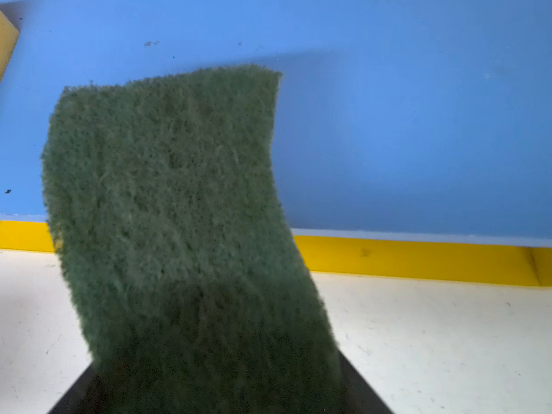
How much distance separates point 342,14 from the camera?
173 mm

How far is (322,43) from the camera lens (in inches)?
6.58

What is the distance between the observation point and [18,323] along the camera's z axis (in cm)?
25.5

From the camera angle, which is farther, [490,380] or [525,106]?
[490,380]

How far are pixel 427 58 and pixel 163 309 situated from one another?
16.6 centimetres

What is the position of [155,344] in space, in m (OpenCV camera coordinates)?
(-0.031, 0.033, 0.073)

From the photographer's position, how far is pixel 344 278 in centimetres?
27.2

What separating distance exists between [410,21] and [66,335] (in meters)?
0.35

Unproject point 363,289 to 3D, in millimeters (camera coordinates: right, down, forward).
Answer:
(70, 63, 270)

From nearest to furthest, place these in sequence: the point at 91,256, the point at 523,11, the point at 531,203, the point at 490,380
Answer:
the point at 91,256 → the point at 531,203 → the point at 523,11 → the point at 490,380

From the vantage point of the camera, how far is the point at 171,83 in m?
0.08

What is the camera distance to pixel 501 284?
26.8 centimetres

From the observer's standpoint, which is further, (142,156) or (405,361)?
(405,361)

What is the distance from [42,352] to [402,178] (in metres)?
0.32

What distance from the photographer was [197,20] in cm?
17.5

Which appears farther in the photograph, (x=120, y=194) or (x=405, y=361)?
(x=405, y=361)

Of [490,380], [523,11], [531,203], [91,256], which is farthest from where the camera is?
[490,380]

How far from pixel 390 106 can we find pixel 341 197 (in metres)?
0.05

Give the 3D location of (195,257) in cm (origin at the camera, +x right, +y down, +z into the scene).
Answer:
(-2.2, 1.2, 7.6)

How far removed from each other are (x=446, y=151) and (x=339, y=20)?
0.09 m

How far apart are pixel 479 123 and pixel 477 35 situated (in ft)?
0.16

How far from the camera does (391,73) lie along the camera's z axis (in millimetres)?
160

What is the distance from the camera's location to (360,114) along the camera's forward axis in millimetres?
154
